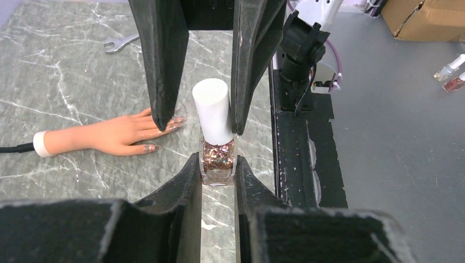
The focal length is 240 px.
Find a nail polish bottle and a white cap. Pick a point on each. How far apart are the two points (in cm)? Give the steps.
Nail polish bottle: at (217, 153), depth ≈ 12.1 cm
White cap: at (210, 96), depth ≈ 9.9 cm
Difference across the image ≈ 2.6 cm
Depth difference = 12.1 - 9.9 = 2.2 cm
Total distance = √(difference across the image² + depth difference²) = √(2.6² + 2.2²) = 3.4 cm
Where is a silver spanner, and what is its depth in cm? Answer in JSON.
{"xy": [118, 43], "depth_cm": 59.6}
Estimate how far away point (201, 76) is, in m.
0.554
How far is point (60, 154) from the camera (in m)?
0.453
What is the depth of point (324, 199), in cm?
41.6
